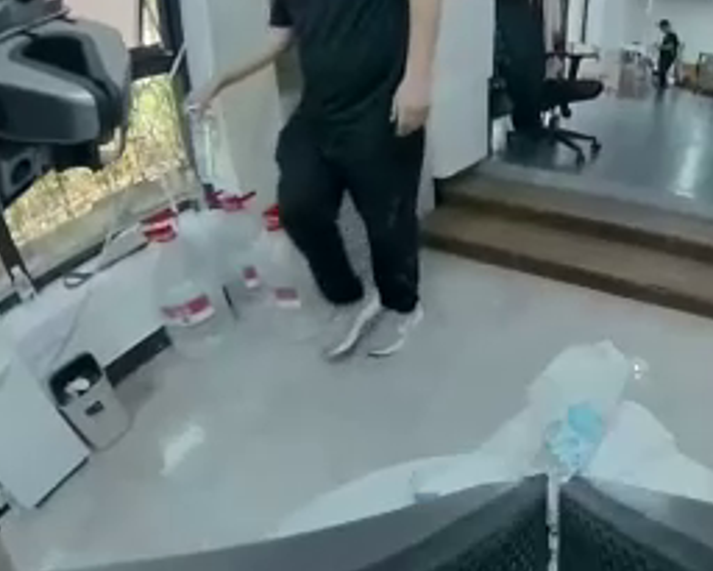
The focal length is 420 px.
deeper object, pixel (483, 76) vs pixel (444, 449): pixel (483, 76)
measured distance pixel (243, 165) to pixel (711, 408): 2.2 meters
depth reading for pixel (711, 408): 1.1 meters
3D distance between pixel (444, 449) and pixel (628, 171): 2.2 meters
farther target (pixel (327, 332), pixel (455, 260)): pixel (455, 260)
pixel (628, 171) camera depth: 2.3 meters
